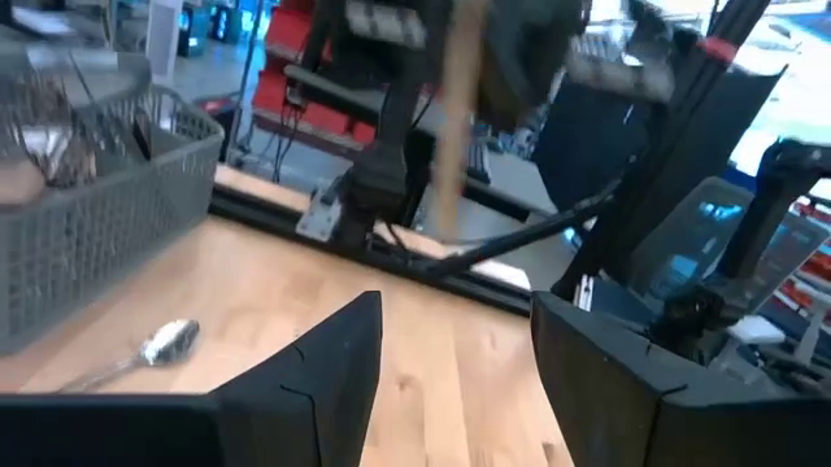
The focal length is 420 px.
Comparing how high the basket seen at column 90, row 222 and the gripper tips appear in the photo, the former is higher.
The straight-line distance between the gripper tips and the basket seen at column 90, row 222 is 15.2 inches.
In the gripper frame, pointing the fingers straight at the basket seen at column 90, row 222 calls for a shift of 11.6 inches to the left and 2.2 inches down.
